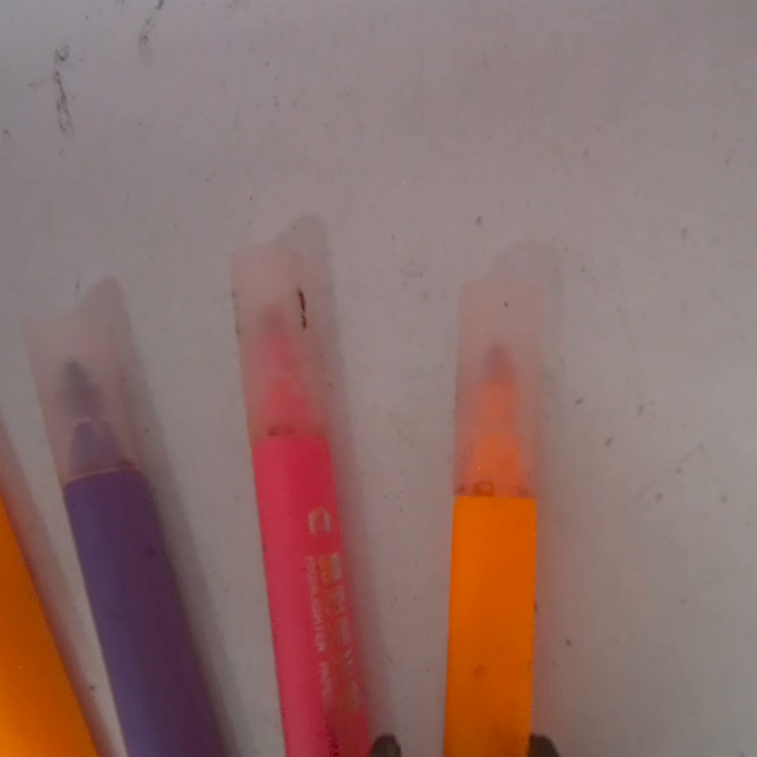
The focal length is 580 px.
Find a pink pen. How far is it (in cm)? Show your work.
Position in the image: (318, 676)
Endpoints: (264, 563), (341, 554)
Span in pixels = √((341 - 264)² + (563 - 554)²) = 78 px
True span ≈ 1.4 cm
Distance from the camera = focal length · true span / span in pixels = 580 · 1.4 / 78 = 10.4 cm
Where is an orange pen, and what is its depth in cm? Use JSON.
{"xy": [496, 391], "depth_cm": 11.1}
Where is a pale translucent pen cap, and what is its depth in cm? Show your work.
Position in the image: (266, 269)
Endpoints: (267, 245), (287, 434)
Span in pixels = √((287 - 267)² + (434 - 245)²) = 190 px
True span ≈ 3.7 cm
Distance from the camera = focal length · true span / span in pixels = 580 · 3.7 / 190 = 11.3 cm
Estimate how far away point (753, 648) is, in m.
0.100
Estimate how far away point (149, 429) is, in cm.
12.6
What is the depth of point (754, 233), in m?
0.104
